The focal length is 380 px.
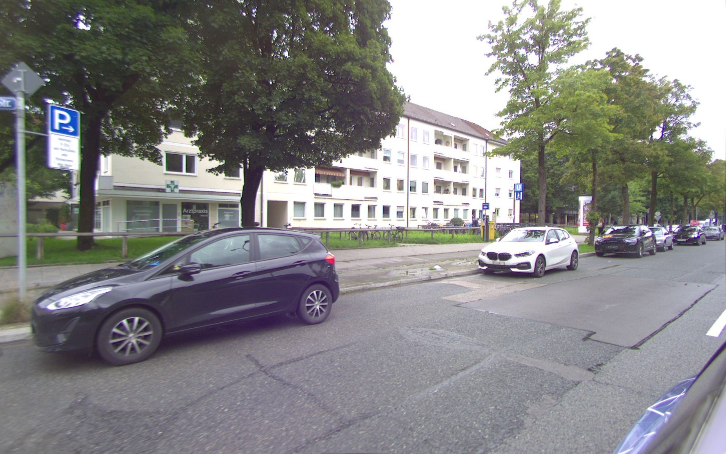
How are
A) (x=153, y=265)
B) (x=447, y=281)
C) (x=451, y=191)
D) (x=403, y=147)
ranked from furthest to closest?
(x=451, y=191)
(x=403, y=147)
(x=447, y=281)
(x=153, y=265)

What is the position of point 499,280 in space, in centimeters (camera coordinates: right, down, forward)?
(375, 148, 996)

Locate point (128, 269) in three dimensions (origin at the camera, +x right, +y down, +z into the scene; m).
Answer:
(-2.73, 0.54, 4.47)

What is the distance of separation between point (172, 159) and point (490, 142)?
42.4 m

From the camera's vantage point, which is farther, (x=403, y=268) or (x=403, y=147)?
(x=403, y=147)

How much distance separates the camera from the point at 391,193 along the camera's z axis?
40.5 metres

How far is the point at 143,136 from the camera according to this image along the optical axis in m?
17.4

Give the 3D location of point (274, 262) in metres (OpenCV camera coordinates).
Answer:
(-1.18, 0.54, 5.30)

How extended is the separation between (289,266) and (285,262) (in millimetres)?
92

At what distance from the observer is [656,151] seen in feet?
80.6

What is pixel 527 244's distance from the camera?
36.1ft

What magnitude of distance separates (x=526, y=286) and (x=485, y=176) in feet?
155

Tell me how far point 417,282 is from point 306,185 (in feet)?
80.7

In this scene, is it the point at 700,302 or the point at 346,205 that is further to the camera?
the point at 346,205

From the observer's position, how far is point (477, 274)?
11415 mm

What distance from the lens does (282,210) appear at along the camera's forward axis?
107ft

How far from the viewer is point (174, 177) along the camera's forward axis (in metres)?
25.9

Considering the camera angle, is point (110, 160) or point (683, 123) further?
point (683, 123)

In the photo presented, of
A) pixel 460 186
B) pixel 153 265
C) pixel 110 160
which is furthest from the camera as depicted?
pixel 460 186

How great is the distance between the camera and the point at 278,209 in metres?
33.2

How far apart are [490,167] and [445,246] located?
39467mm

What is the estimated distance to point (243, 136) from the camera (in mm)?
11066

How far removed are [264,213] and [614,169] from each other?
25.4 meters
